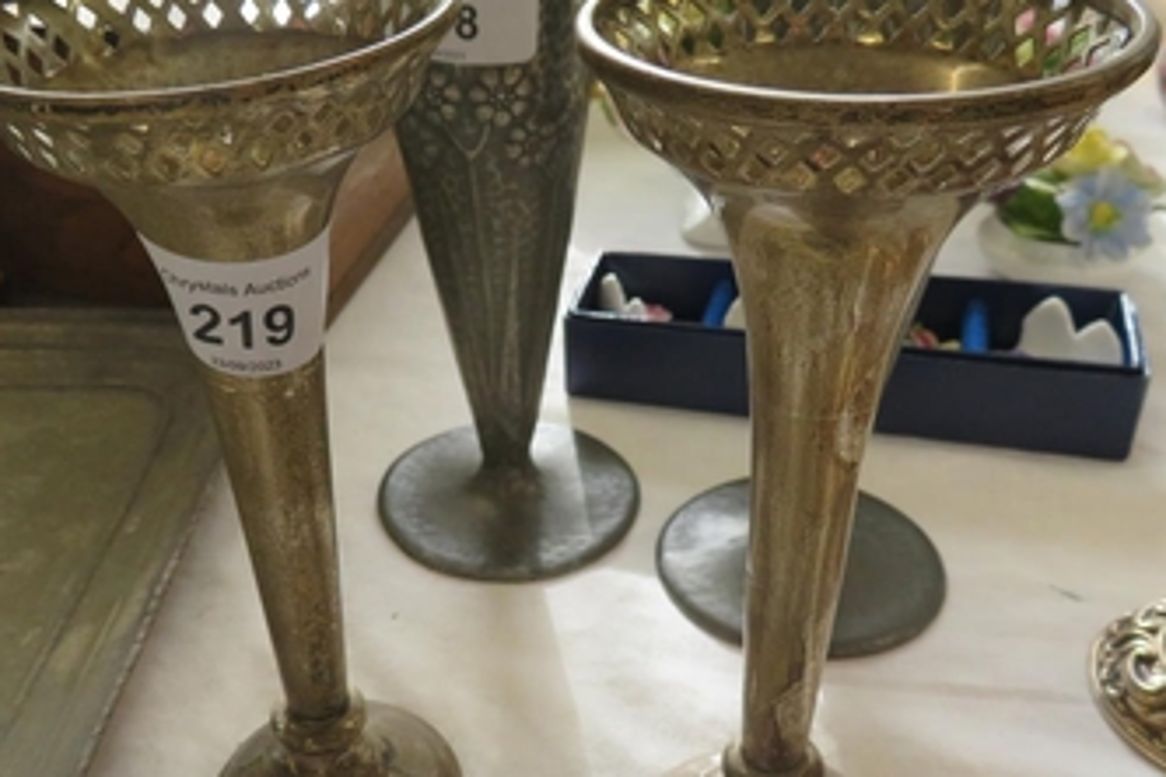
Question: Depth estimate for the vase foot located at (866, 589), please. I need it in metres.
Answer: 0.457

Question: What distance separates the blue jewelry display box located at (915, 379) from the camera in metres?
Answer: 0.498

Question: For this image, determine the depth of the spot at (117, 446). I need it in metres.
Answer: 0.498

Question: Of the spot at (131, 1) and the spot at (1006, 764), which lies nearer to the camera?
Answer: spot at (131, 1)

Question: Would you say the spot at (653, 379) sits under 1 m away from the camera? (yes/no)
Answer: yes

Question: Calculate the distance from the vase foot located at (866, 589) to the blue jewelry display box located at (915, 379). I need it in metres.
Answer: 0.072

